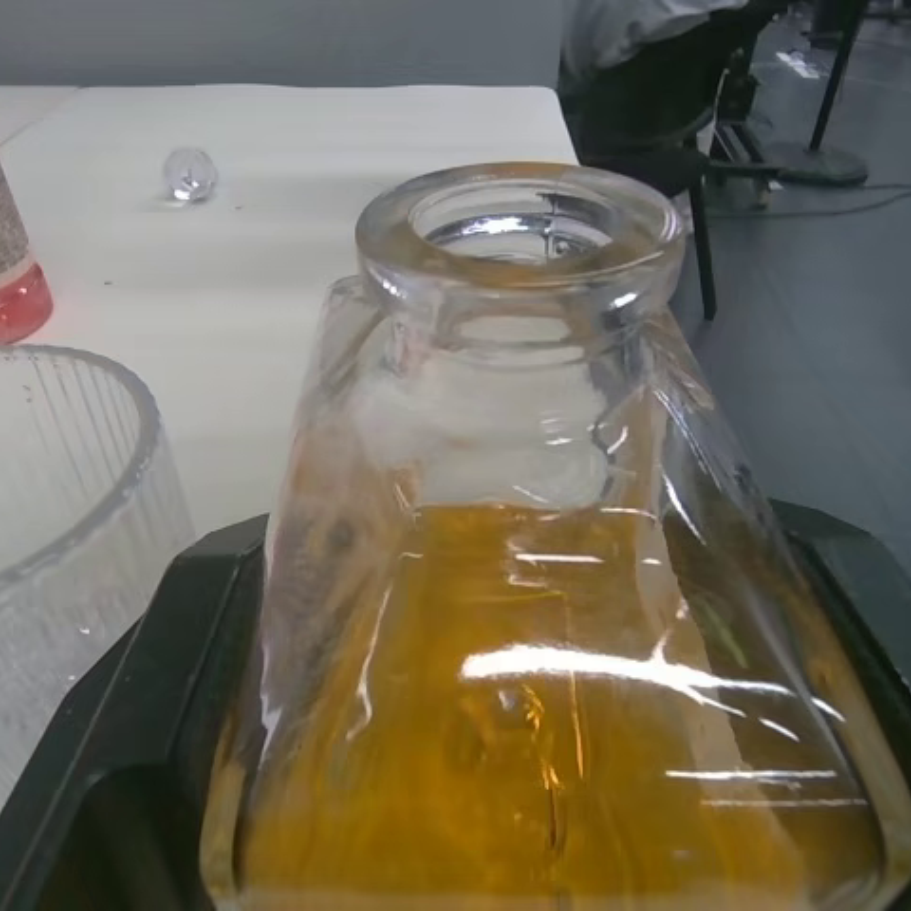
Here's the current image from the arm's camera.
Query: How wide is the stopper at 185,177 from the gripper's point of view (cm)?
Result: About 3.1 cm across.
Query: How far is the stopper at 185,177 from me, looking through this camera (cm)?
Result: About 44.1 cm from the camera.
